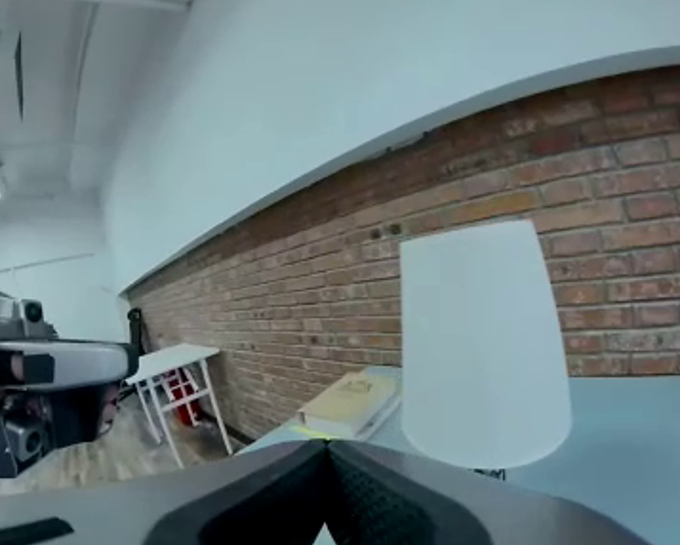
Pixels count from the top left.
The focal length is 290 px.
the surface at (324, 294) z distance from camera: 43.3 in.
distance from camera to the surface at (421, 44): 23.2 in.
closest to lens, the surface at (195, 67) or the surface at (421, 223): The surface at (421, 223).
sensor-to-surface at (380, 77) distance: 26.6 in.
